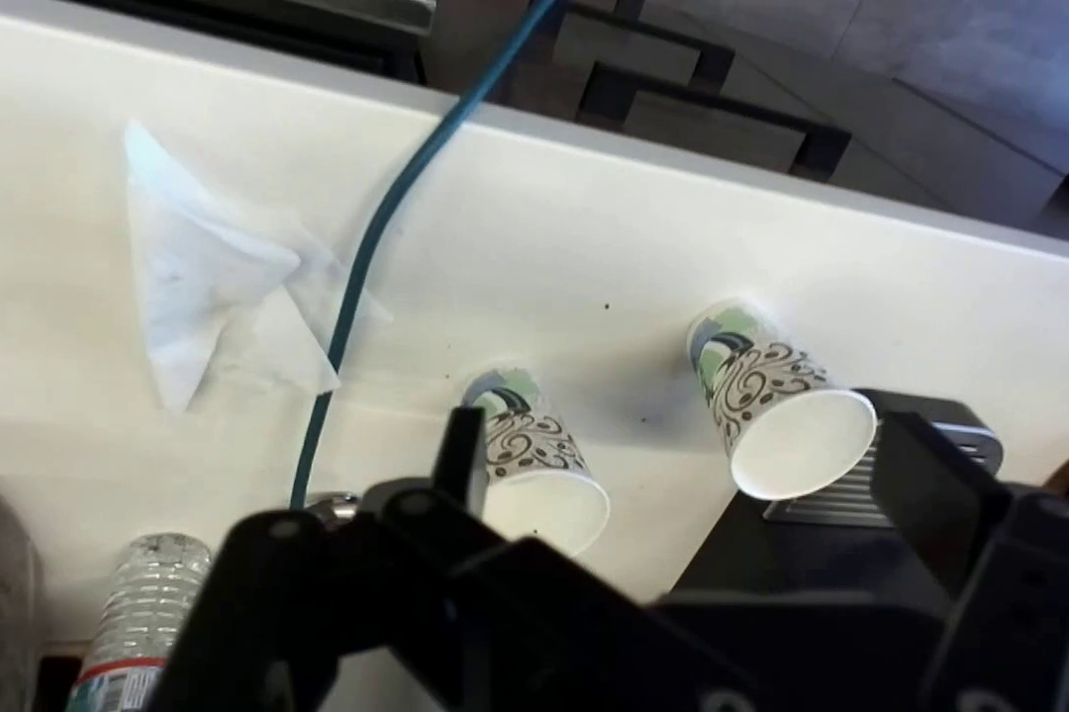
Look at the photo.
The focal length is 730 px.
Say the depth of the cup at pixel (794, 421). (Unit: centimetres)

41.1 cm.

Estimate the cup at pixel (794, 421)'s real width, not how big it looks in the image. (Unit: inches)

It's about 3.0 in across.

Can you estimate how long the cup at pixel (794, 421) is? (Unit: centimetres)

close to 12.4 cm

